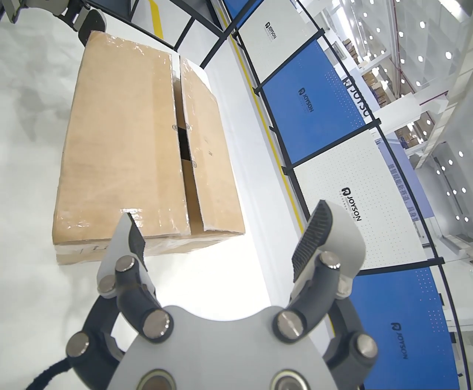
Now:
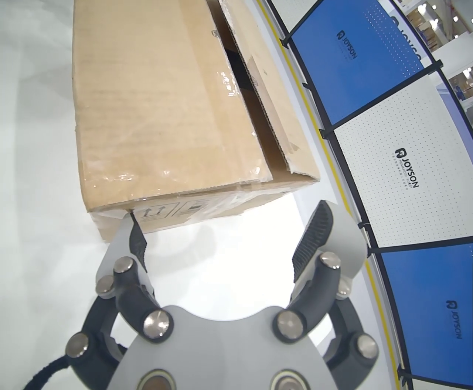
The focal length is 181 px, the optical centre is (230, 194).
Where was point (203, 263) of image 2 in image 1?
[167, 268]
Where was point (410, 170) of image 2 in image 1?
[354, 206]
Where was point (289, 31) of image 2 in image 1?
[260, 82]
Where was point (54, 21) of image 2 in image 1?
[68, 66]
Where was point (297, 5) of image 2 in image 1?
[268, 62]
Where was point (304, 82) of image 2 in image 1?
[271, 125]
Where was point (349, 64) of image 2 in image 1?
[307, 116]
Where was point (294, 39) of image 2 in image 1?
[264, 89]
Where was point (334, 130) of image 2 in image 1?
[294, 168]
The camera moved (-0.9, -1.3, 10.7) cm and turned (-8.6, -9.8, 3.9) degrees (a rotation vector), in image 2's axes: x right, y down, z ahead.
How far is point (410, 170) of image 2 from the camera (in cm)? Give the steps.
In image 1: (354, 206)
Lens distortion: too large to triangulate
Depth: about 161.5 cm
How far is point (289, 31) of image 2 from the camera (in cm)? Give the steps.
In image 1: (260, 82)
Lens distortion: too large to triangulate
Depth: about 226.2 cm
